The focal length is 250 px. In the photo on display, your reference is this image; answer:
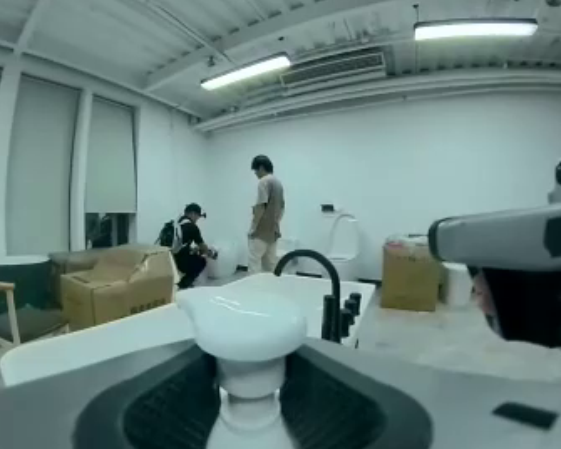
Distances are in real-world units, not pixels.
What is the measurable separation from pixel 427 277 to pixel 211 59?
10.078 ft

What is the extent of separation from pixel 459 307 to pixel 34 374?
3.263 meters

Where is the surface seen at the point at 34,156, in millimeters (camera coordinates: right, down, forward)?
(-2704, -731, 1961)

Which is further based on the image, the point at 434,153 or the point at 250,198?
the point at 250,198

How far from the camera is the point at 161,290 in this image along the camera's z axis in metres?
1.956

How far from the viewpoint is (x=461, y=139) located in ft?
9.339

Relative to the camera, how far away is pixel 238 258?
4.027m

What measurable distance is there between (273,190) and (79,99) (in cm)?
272.4

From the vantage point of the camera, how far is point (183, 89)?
333.5cm

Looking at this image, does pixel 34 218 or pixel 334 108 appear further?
pixel 334 108

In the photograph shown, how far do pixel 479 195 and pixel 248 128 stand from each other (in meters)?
3.514

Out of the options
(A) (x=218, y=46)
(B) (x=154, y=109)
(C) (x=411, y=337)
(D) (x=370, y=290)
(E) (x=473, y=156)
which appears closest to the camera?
(D) (x=370, y=290)

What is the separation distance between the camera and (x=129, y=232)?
10.435 feet

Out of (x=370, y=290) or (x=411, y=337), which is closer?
(x=370, y=290)

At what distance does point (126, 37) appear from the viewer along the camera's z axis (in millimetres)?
2016

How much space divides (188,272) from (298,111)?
2.813m

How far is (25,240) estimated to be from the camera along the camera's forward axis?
192.4 centimetres

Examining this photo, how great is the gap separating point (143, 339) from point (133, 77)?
11.291 feet

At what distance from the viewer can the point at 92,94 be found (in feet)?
8.154

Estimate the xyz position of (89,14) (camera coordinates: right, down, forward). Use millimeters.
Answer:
(-1767, -2027, 1532)

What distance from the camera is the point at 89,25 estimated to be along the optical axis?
1.679 metres

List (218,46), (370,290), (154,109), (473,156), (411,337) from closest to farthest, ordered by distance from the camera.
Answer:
(370,290) → (411,337) → (218,46) → (473,156) → (154,109)

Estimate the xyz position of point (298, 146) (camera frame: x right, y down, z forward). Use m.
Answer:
(0.293, -1.172, 3.719)
